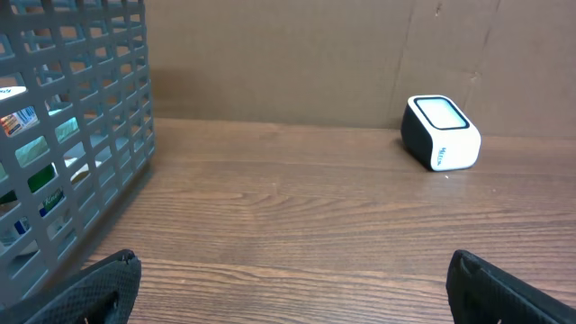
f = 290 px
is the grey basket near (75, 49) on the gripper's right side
no
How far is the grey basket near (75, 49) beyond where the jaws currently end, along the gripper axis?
18 cm
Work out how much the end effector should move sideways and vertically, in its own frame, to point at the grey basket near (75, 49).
17 cm left, 5 cm up
